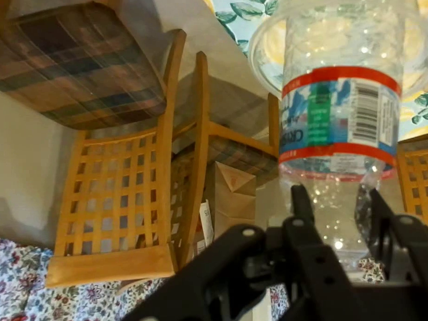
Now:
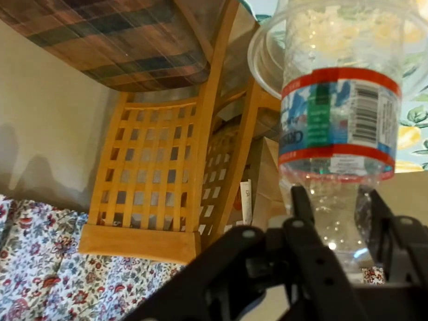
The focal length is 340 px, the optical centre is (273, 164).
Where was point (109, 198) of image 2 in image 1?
[76, 228]
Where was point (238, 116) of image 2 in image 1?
[189, 146]
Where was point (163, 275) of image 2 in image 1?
[128, 307]
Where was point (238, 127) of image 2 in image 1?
[193, 153]
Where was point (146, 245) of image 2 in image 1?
[119, 266]
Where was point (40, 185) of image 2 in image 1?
[0, 225]
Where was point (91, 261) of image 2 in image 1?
[57, 297]
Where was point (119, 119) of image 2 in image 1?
[79, 155]
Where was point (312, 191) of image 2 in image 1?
moved
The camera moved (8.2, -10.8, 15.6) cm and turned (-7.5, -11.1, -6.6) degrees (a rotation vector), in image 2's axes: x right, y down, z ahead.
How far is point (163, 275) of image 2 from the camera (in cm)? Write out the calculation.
In image 1: (128, 307)
Lens distortion: small
Without the rotation = (128, 307) rotated by (7.5, 11.1, 6.6) degrees = (194, 238)
Parallax in y = 238 - 275 = -37 px
Pixels from centre = 238 - 164 = 74 px
Depth = (focal length * move down - pixels from centre * move ahead) / parallax = (340 * (-10.8) - 74 * 15.6) / (-37) = (-3672 - 1154.4) / (-37) = -4826.4 / (-37) = 130.4 cm
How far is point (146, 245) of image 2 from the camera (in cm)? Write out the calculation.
In image 1: (119, 266)
Lens distortion: small
Without the rotation = (119, 266) rotated by (7.5, 11.1, 6.6) degrees = (189, 201)
Parallax in y = 201 - 245 = -44 px
Pixels from centre = 201 - 164 = 37 px
Depth = (focal length * move down - pixels from centre * move ahead) / parallax = (340 * (-10.8) - 37 * 15.6) / (-44) = (-3672 - 577.2) / (-44) = -4249.2 / (-44) = 96.6 cm
